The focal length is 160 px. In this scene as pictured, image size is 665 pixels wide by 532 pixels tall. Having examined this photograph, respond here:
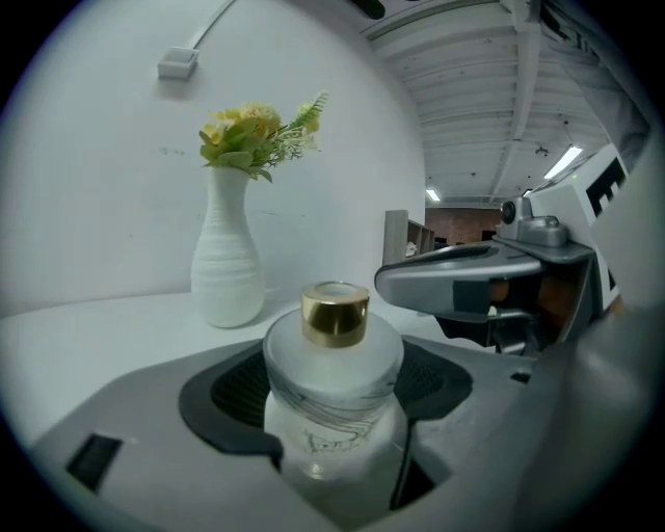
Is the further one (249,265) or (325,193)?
(325,193)

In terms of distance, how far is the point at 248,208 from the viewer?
0.320 metres

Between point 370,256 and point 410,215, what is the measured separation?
620 millimetres

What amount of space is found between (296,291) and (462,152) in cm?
309.8

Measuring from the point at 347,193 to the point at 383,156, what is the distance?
409 millimetres

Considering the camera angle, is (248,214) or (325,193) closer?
(248,214)

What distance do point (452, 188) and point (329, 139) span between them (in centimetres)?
415.8

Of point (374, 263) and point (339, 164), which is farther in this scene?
point (374, 263)

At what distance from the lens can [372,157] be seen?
25.31 inches

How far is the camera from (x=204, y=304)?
0.504 feet

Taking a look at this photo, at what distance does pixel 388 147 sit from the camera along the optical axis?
742 mm

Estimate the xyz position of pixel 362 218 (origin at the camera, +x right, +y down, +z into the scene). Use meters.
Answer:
(0.119, -0.194, 0.631)

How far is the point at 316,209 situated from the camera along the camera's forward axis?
461 millimetres

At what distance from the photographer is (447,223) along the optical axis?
167.38 inches

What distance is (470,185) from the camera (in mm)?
2697

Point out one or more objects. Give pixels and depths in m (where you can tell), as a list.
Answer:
- bottle [334,379]
- vase [227,269]: 0.151 m

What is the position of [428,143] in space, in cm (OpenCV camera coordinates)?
(139.8, -179.2, 175.6)

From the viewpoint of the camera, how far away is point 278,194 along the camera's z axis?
1.213 feet
